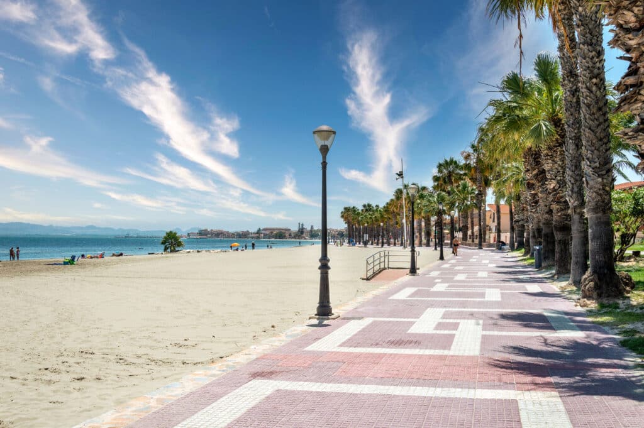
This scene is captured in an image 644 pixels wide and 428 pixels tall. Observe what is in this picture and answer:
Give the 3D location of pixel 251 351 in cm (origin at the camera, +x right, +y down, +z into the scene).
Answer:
(-115, 226, 730)

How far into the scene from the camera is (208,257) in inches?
2138

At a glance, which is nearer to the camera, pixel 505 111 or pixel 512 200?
pixel 505 111

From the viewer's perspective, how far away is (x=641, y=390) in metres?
4.97

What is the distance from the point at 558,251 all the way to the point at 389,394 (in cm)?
1519

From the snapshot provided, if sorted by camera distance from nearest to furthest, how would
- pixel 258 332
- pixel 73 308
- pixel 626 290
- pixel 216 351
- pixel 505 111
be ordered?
pixel 216 351, pixel 258 332, pixel 626 290, pixel 73 308, pixel 505 111

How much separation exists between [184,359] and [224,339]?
1475mm

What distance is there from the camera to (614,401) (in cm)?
466

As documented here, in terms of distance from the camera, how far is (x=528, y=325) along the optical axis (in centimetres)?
895

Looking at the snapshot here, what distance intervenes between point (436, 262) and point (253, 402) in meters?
29.0

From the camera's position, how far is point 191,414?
4.59 meters

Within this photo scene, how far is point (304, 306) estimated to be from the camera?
12945 mm

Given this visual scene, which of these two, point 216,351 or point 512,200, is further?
point 512,200

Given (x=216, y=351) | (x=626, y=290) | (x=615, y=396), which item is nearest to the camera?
(x=615, y=396)

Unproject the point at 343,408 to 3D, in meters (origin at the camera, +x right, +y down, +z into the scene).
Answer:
(0.22, 2.05, 4.69)

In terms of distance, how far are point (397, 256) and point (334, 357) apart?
119 feet

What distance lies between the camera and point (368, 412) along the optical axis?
4559 mm

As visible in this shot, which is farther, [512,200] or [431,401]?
[512,200]

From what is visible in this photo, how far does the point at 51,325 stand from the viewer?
10539 mm

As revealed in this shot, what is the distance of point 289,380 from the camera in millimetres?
5684

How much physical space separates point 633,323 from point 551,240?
14004 mm

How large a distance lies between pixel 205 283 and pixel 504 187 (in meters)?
26.7

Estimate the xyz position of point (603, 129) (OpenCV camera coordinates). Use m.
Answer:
(7.31, -2.21, 11.57)
